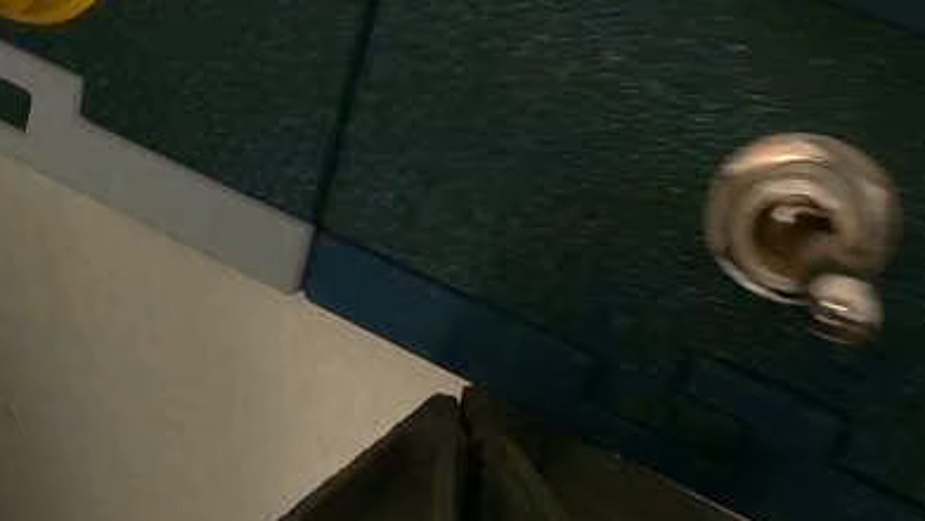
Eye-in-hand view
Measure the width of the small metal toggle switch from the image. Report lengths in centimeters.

1.7 centimetres

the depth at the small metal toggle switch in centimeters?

9.6 centimetres

